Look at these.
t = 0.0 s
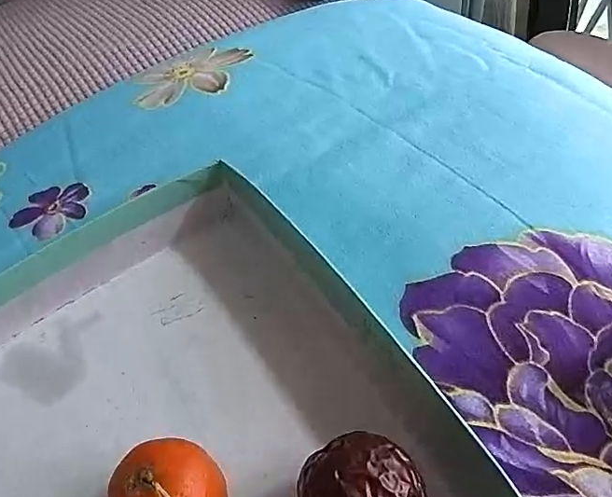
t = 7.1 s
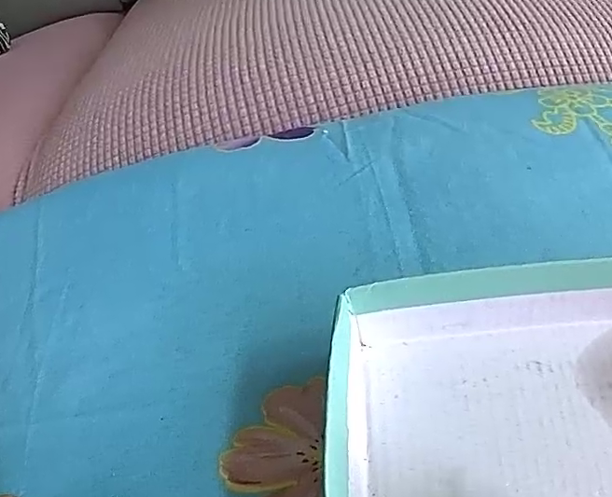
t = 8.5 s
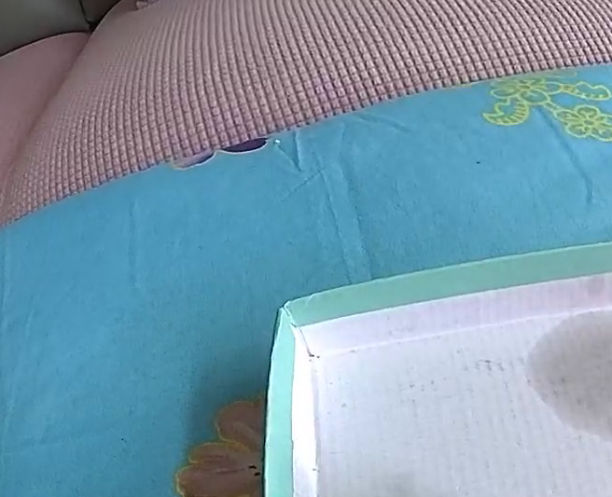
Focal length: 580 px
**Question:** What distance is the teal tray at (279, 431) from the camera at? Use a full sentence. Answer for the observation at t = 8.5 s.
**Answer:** The camera's distance to the teal tray at (279, 431) comes out to 16.8 centimetres.

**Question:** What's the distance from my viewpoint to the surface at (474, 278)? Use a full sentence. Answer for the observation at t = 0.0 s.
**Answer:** Relative to the camera, the surface at (474, 278) sits at a depth of 21.8 centimetres.

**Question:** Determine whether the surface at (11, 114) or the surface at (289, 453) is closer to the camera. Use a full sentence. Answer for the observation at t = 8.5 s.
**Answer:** Depth-wise, of the surface at (11, 114) and the surface at (289, 453), the nearer is the surface at (289, 453).

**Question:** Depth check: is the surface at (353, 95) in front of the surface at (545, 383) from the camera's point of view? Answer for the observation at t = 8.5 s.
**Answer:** no

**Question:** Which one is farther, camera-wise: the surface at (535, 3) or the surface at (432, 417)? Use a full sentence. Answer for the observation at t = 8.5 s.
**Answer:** Ranking the surface at (535, 3) and the surface at (432, 417) by depth, the farther comes out as the surface at (535, 3).

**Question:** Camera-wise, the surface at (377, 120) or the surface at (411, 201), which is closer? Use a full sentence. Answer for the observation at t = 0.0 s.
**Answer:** Of the surface at (377, 120) and the surface at (411, 201), the shallower in depth is the surface at (411, 201).

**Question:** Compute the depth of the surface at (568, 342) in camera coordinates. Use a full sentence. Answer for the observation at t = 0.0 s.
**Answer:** The surface at (568, 342) sits 19.5 centimetres from the camera.

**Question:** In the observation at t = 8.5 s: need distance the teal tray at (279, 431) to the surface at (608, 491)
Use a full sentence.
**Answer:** The teal tray at (279, 431) and the surface at (608, 491) sit about 10.8 centimetres from each other.

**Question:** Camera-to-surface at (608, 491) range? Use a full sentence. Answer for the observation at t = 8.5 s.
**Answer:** The camera's distance to the surface at (608, 491) comes out to 15.2 centimetres.

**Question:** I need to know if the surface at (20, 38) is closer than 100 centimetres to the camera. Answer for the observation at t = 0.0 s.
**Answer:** yes

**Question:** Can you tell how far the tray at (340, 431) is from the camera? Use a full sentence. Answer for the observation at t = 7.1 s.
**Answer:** The camera sees the tray at (340, 431) at a depth of 16.2 centimetres.

